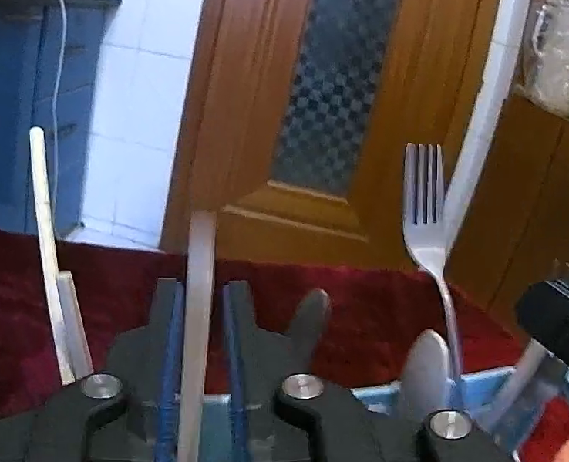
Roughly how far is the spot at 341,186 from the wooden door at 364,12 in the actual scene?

~20.9 in

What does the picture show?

A fork and other utensils stand upright behind dark gripper parts, with a dark red cloth and a wooden door with a patterned pane in the background.

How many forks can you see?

One fork.

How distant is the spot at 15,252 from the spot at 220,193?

~44.6 in

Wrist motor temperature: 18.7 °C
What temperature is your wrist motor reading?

My wrist motor is reading 18.7 °C.

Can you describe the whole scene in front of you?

Dark gripper parts with shiny round screws fill the bottom of the view, and a metal fork, pale sticks and other utensils stand upright near a light blue edge. Behind them is a dark red cloth. Further back are brown woodwork with a checkered pane, white tiles and something blue on the left.

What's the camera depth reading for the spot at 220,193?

~57.9 in

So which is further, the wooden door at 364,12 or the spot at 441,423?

the wooden door at 364,12

